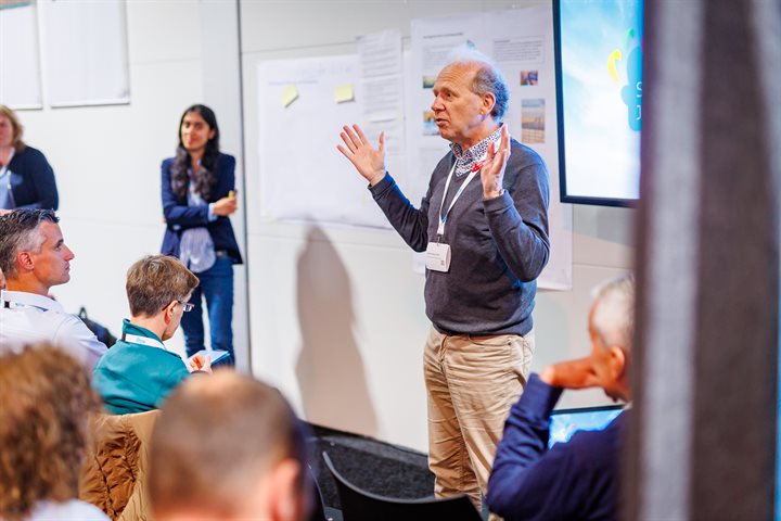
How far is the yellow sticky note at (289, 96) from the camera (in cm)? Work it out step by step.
Endpoints: (289, 84), (289, 107)
Physical size ≈ 10.3 cm
Size in the image = 107 - 84 = 23 px
Focal length ≈ 850 px
Depth = focal length * physical size / size in the image = 850 * 10.3 / 23 = 380.7 cm
